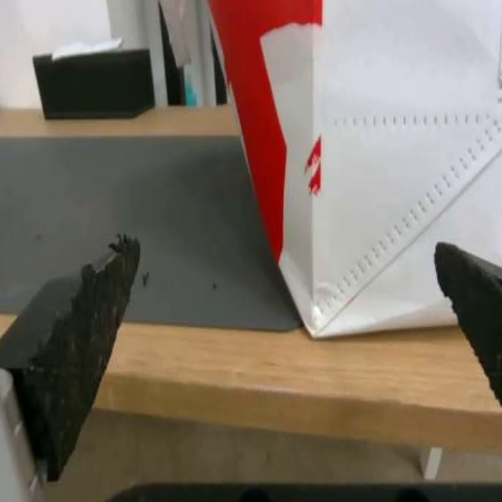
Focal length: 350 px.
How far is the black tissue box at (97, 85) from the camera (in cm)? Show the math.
Real span ≈ 22.6 cm
Opposite edges: (39, 89), (152, 82)
Span in pixels = √((152 - 39)² + (89 - 82)²) = 113 px
Distance = focal length × real span / span in pixels = 350 × 22.6 / 113 = 70.0 cm
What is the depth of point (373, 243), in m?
0.239
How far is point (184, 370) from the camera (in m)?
0.233
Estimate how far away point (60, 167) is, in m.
0.504
